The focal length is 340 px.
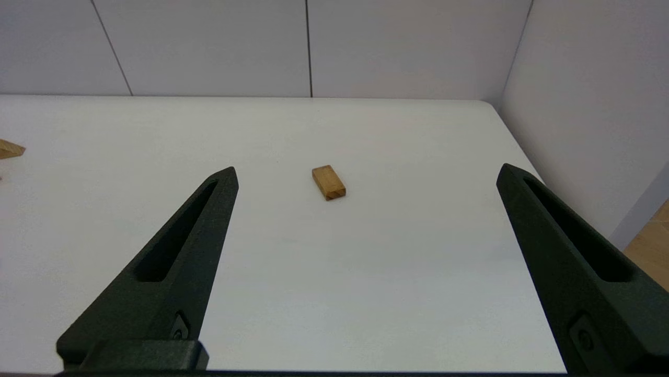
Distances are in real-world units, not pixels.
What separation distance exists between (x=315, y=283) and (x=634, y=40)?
43.3 cm

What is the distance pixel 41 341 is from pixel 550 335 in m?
0.470

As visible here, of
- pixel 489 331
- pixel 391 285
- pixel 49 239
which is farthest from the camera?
pixel 49 239

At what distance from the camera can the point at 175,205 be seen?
1.484 ft

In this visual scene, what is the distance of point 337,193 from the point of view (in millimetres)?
452

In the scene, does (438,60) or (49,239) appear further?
(438,60)

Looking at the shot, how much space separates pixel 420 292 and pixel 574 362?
0.274 m

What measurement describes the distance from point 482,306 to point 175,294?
0.329 m

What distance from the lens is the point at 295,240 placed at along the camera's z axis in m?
0.403

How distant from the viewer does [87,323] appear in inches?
2.60

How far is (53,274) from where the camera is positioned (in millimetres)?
368

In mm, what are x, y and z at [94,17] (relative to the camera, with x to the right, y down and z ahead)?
(-436, -313, 607)

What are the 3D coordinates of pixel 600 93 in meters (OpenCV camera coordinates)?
(0.327, -0.118, 0.412)

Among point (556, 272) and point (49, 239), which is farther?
point (49, 239)

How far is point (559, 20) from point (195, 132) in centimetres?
60.8

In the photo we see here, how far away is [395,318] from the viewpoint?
0.325m

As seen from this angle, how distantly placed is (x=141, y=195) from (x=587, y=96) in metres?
0.612

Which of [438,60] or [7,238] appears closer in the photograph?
[7,238]

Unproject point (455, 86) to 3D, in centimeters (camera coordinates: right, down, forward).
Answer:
(23.8, -20.6, 66.5)

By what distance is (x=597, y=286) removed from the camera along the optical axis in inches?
2.90

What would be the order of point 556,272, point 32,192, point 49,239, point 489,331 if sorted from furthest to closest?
point 32,192 > point 49,239 > point 489,331 > point 556,272

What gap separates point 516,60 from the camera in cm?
61.8

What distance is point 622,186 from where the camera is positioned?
37.7 cm
